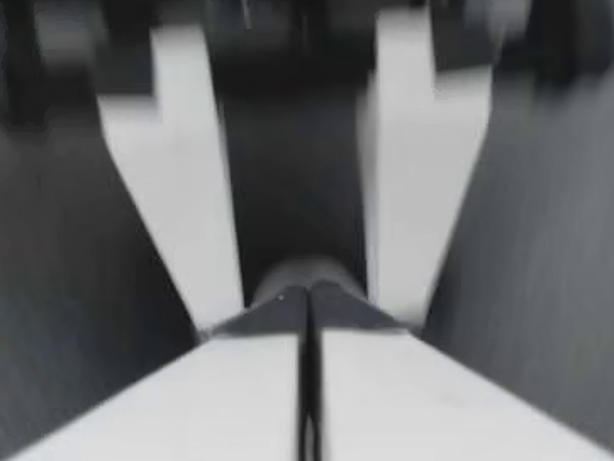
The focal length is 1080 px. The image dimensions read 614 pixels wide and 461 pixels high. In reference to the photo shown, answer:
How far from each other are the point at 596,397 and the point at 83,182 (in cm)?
16.0

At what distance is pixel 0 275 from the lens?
1.014 ft

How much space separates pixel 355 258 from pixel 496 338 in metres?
0.05

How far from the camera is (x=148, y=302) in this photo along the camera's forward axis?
303 mm

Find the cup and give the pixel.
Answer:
[301,280]

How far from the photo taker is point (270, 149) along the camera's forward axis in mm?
329

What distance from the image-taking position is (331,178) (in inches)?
12.78

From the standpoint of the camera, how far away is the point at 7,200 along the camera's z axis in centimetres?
32.2

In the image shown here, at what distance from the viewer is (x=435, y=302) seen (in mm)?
303

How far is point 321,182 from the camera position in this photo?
1.062 ft

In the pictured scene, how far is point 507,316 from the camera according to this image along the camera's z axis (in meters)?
0.30

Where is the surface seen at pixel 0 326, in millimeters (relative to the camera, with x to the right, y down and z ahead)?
(-86, 27, 301)

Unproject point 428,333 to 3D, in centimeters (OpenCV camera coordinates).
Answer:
(3.4, 2.8, 29.9)

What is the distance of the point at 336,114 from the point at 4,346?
0.12m
